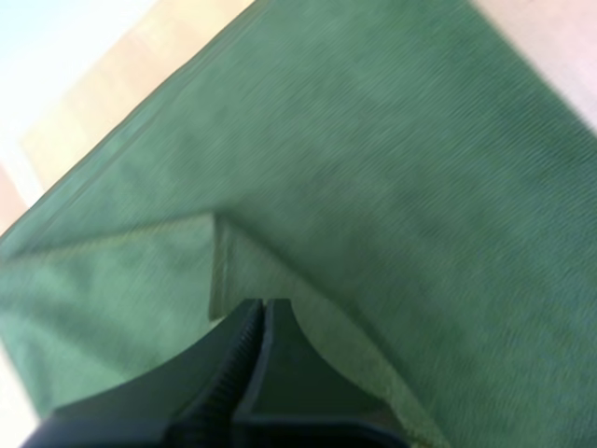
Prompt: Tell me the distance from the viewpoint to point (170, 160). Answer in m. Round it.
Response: 0.22 m

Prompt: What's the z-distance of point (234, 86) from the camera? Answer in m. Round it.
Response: 0.21 m

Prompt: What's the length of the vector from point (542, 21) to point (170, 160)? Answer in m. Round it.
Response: 0.21 m

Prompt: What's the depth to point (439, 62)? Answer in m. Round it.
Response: 0.18 m

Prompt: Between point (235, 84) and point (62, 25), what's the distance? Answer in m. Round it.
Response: 0.11 m

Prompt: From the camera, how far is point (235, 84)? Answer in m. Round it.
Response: 0.21 m

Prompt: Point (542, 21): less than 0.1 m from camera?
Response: no

